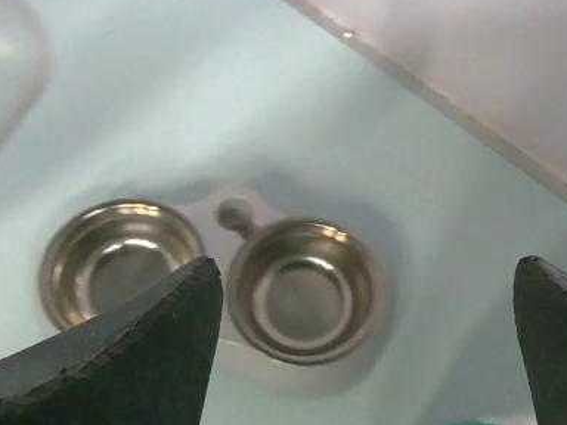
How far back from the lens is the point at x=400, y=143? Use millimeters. 682
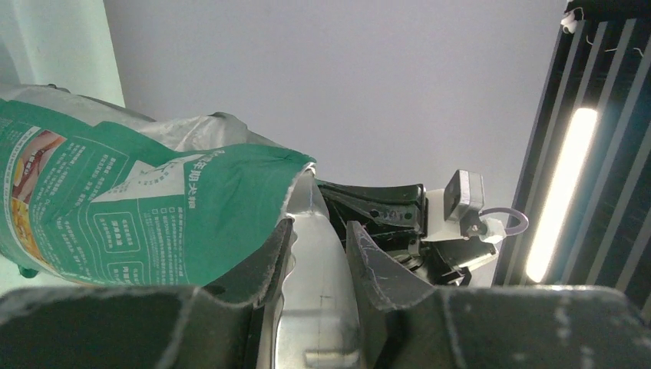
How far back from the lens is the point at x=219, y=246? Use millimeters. 215
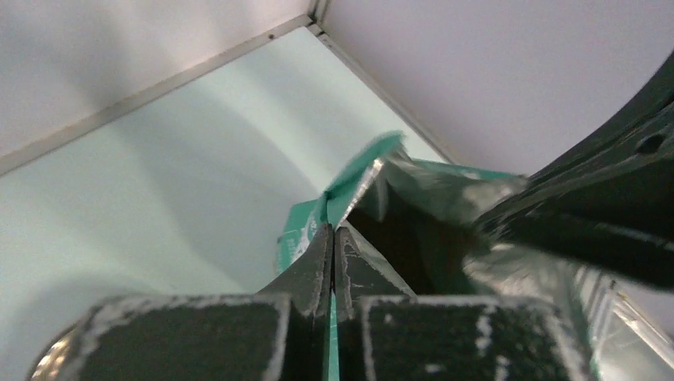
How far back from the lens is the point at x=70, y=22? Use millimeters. 363
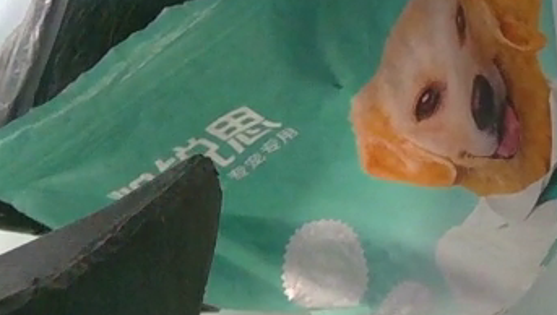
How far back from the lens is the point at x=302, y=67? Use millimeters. 216
